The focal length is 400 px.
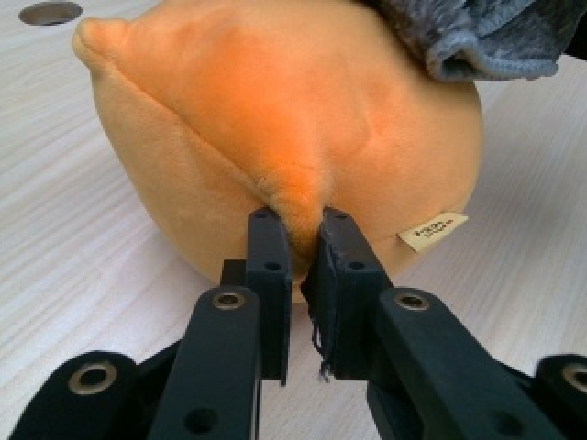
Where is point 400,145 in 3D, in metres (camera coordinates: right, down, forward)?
(0.026, -0.018, 0.099)

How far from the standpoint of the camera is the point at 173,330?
153 millimetres

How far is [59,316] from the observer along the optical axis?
151 millimetres

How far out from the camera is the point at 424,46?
126 mm

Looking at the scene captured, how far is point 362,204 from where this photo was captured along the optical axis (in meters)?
0.098

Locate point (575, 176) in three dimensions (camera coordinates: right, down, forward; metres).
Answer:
(0.162, -0.025, 0.242)

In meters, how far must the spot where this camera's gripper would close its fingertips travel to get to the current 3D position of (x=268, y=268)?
0.038

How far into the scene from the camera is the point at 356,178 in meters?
0.095

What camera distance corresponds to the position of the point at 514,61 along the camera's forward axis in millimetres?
141

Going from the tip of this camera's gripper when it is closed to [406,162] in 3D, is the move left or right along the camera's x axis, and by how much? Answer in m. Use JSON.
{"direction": "right", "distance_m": 0.027}

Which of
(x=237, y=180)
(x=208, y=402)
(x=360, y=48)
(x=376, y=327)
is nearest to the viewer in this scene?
(x=208, y=402)

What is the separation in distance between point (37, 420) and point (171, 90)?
0.073 meters

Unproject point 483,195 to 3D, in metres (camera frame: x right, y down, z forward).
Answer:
(0.102, -0.013, 0.224)

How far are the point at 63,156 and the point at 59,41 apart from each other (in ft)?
0.457

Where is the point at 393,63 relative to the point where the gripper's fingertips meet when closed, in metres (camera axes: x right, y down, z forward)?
(0.028, -0.053, 0.004)

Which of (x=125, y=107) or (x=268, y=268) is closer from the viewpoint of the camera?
(x=268, y=268)

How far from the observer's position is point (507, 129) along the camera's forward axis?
267 millimetres

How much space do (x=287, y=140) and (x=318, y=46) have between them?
0.039m

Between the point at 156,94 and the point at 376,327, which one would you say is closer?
the point at 376,327

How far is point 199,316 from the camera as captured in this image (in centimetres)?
6.5

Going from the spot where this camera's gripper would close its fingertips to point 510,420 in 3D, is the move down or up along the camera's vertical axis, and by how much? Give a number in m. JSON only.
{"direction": "down", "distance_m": 0.017}

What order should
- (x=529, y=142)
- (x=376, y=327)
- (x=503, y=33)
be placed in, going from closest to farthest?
(x=376, y=327), (x=503, y=33), (x=529, y=142)

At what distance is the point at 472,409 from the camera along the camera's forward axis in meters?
0.051

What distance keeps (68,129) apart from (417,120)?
0.205 meters

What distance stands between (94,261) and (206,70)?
0.115 m

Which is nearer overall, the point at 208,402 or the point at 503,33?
the point at 208,402

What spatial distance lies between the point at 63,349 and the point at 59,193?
8.5 centimetres
